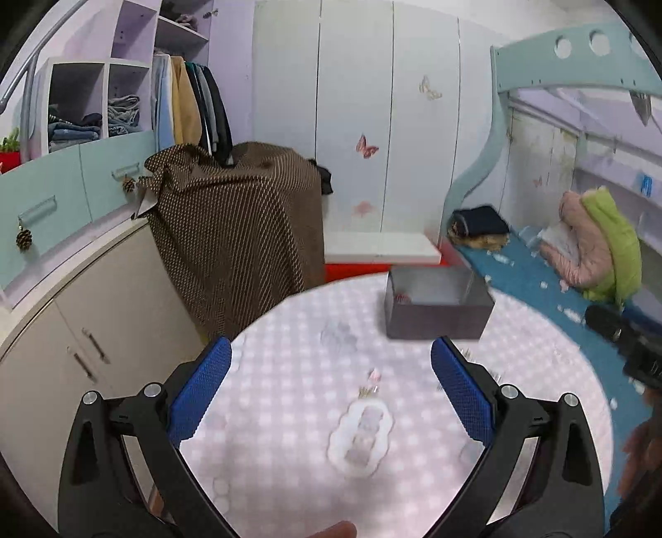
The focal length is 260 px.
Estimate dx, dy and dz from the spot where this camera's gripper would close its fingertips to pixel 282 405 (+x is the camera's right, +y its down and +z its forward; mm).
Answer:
(-53, 115, 111)

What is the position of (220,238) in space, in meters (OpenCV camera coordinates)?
(-0.333, -0.085, 0.710)

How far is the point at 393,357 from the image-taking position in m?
0.303

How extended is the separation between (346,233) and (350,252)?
0.246 meters

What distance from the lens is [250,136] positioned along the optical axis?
3.891ft

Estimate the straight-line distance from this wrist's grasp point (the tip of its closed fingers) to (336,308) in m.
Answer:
0.261

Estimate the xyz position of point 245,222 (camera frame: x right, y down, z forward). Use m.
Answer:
(-0.239, -0.123, 0.671)

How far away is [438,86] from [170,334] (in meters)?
1.737

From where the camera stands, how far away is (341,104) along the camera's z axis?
1146mm

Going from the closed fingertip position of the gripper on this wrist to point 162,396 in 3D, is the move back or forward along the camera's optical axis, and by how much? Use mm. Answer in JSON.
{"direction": "back", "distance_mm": 70}

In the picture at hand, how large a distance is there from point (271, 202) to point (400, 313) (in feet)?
1.565

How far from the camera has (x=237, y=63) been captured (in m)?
0.951

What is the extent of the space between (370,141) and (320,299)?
1128 millimetres

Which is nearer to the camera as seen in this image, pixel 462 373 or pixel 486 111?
pixel 462 373

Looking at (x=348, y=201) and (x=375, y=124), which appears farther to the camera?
(x=348, y=201)

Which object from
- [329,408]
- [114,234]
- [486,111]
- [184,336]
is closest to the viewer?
[329,408]

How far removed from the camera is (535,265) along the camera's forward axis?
1.052m

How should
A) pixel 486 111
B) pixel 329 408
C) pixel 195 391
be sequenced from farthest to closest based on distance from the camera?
pixel 486 111
pixel 329 408
pixel 195 391

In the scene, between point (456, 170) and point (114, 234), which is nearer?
point (114, 234)

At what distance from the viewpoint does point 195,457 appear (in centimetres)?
17.2

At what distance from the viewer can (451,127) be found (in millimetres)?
1163

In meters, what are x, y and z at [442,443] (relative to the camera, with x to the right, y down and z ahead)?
(0.112, 0.179, 0.192)

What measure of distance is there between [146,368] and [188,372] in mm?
817

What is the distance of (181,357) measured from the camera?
0.825 metres

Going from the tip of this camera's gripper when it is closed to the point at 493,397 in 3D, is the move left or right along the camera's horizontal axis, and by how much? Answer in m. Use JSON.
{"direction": "right", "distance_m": 0.054}

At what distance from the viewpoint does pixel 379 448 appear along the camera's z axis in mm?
197

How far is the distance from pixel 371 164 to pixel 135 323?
1311 mm
